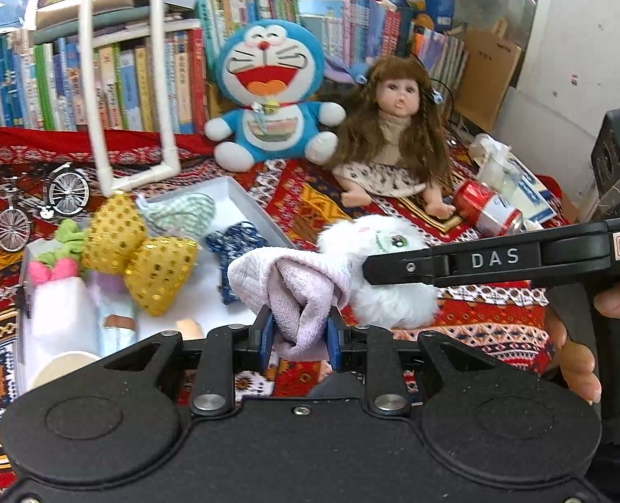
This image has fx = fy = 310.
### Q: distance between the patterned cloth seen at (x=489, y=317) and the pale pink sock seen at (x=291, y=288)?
about 293 mm

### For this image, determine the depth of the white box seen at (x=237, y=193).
about 389 mm

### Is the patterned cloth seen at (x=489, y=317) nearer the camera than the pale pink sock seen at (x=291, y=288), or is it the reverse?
the pale pink sock

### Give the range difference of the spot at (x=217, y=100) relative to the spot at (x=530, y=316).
about 140 mm

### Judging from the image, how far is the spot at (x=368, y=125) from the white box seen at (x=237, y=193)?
about 218 mm

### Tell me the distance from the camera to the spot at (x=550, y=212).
about 469 mm

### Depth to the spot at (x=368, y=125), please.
about 427 mm

